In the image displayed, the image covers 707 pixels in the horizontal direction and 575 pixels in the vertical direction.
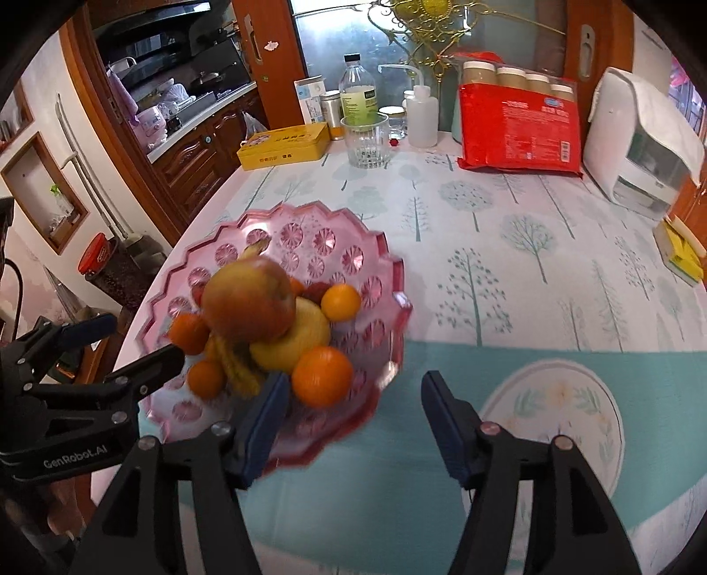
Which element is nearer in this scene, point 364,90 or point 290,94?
point 364,90

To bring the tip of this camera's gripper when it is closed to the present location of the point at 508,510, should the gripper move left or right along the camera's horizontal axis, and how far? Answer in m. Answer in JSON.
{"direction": "right", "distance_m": 0.036}

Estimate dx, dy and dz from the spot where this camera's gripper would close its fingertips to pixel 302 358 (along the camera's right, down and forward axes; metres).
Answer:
(-0.039, 0.002, 0.062)

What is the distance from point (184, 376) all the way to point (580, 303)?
45.5cm

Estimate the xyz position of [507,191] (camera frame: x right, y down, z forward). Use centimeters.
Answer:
(25.0, -18.5, 36.3)

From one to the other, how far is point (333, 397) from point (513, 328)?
7.73 inches

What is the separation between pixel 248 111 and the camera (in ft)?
4.485

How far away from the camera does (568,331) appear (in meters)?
0.232

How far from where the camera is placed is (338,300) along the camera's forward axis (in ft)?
0.755

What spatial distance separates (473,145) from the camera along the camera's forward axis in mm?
361

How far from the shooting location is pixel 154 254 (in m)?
1.113

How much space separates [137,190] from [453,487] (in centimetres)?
132.0

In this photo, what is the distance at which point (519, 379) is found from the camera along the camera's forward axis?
21.8 cm

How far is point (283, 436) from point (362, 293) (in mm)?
142

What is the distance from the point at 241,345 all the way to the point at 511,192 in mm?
441

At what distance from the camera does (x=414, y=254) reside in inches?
12.30

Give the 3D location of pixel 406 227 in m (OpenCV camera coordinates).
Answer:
(0.068, -0.101, 0.340)

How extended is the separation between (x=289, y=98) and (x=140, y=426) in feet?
2.362

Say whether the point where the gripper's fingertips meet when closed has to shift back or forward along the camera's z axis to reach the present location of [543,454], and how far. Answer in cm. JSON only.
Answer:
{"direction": "back", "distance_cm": 6.9}

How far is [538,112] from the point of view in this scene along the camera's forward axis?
293mm

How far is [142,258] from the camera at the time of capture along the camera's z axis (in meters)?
1.080

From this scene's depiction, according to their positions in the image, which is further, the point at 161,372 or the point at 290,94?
the point at 290,94

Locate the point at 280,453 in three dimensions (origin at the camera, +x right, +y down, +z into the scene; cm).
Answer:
(-4.9, 9.9, 15.5)

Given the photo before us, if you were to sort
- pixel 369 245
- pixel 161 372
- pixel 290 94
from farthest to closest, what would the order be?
pixel 290 94, pixel 369 245, pixel 161 372

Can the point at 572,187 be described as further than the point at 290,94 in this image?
No

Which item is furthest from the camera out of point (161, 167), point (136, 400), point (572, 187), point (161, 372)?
point (161, 167)

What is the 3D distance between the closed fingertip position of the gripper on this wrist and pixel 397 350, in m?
0.059
